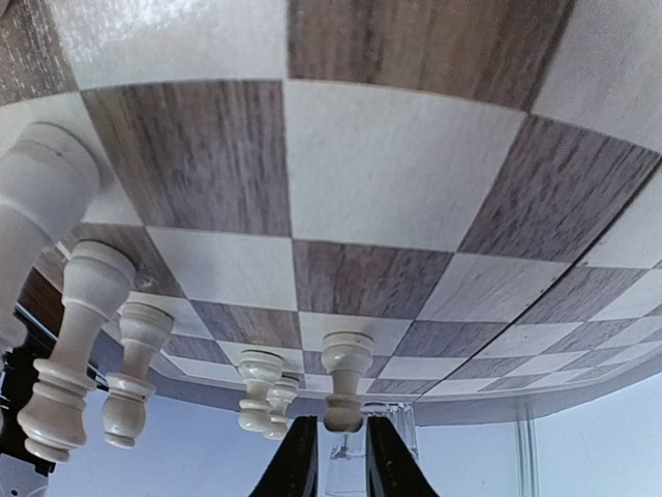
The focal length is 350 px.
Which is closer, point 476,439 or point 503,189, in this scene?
point 503,189

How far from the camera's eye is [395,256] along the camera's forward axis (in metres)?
0.064

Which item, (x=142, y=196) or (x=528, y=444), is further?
(x=528, y=444)

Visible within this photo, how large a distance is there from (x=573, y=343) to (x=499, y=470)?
621 mm

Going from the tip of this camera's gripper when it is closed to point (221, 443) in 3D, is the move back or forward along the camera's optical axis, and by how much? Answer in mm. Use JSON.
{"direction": "forward", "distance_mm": 371}

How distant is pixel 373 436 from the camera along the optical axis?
3.21 inches

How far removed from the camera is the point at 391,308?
3.23 inches

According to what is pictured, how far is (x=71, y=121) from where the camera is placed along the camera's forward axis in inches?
1.59

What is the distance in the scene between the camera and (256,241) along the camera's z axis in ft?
0.207

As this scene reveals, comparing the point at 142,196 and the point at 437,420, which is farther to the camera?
the point at 437,420

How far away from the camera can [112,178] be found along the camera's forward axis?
51 mm

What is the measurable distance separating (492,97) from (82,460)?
646 mm

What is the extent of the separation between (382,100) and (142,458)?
1.945 feet

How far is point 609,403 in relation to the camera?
15.86 inches

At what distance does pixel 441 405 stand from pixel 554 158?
35.2 cm

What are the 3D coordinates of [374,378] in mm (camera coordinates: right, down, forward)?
(16, 54, 137)

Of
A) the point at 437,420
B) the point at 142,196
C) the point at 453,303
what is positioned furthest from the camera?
the point at 437,420

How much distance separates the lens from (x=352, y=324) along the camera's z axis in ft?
0.300

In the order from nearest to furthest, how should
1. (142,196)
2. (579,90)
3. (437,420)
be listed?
(579,90) < (142,196) < (437,420)

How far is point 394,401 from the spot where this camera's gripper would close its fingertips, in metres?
0.093

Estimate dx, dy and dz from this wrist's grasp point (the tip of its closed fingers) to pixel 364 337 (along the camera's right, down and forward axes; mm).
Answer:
(6, -29, 6)

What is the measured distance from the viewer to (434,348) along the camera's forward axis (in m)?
0.104

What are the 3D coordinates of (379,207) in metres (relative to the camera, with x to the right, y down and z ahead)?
(0.007, -0.006, 0.054)

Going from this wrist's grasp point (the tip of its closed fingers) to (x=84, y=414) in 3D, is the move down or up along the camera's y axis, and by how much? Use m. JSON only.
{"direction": "down", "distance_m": 0.217}

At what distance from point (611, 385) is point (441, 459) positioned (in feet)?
1.070

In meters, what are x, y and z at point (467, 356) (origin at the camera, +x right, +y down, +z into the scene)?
(0.045, 0.038, 0.111)
